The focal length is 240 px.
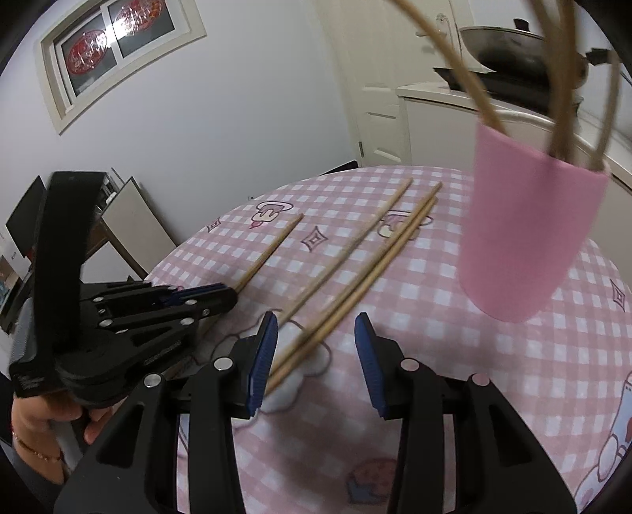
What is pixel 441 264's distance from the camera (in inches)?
6.47

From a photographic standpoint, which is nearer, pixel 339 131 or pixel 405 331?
pixel 405 331

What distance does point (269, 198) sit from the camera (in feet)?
1.001

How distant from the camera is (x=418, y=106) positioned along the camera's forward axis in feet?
1.243

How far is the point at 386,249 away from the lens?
18.6cm

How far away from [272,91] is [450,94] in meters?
1.197

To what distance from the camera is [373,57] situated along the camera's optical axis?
2.930 feet

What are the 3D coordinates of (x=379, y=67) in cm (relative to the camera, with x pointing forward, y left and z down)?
(91.5, -32.3, -94.7)

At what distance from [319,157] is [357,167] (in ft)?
1.037

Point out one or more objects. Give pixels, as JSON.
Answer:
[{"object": "thin bracelet", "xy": [30, 449]}]

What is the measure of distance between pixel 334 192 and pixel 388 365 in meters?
0.223

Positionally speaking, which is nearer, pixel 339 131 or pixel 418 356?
pixel 418 356

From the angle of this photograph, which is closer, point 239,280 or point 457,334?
point 457,334

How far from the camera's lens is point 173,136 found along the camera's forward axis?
107.5 centimetres

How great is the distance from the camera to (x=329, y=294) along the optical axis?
0.573 ft

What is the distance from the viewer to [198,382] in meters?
0.064

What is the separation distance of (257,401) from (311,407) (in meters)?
0.066

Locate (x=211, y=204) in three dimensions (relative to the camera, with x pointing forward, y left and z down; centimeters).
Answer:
(141.2, 64.7, -33.5)
